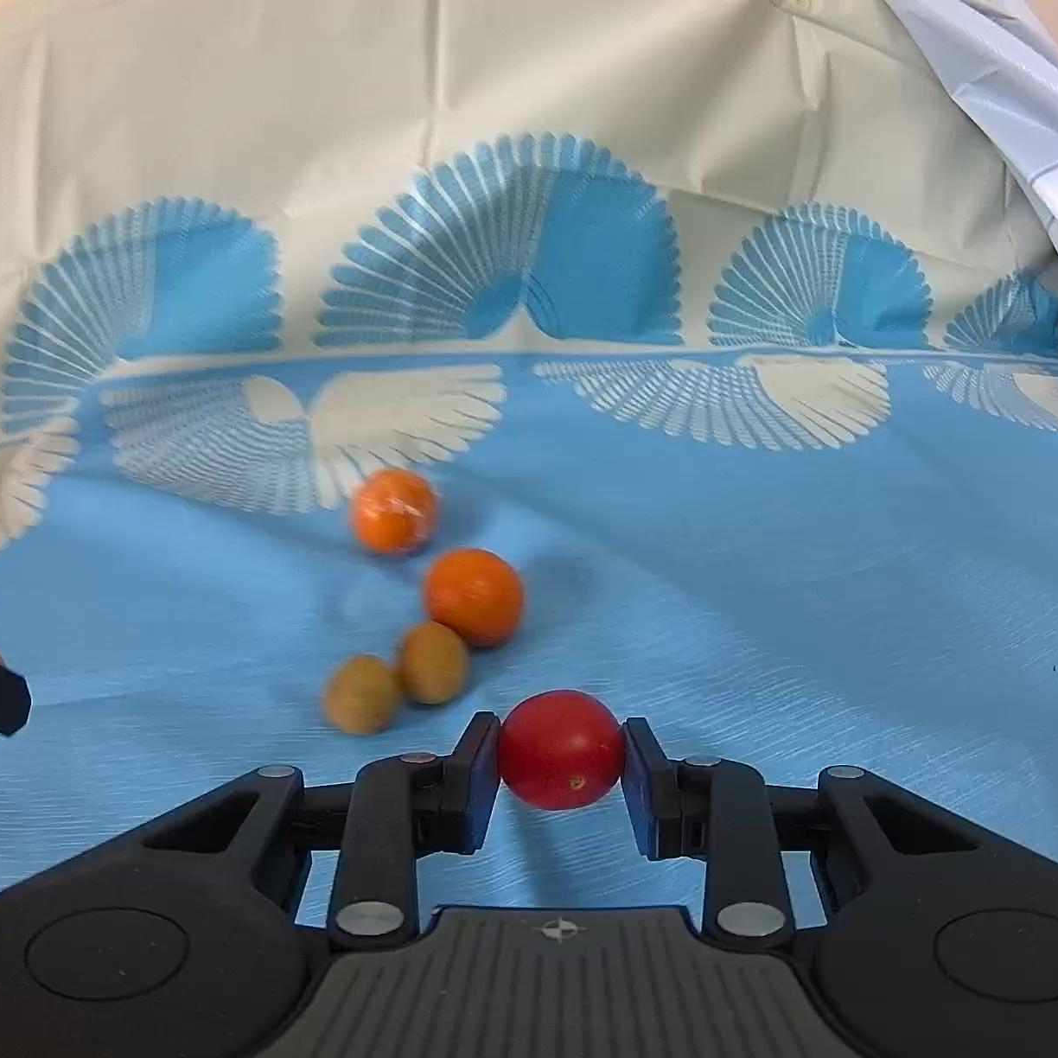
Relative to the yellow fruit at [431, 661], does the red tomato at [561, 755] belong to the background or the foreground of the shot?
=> The foreground
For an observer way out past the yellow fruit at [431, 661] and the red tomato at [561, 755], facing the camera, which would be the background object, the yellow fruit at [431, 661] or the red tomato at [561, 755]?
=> The red tomato
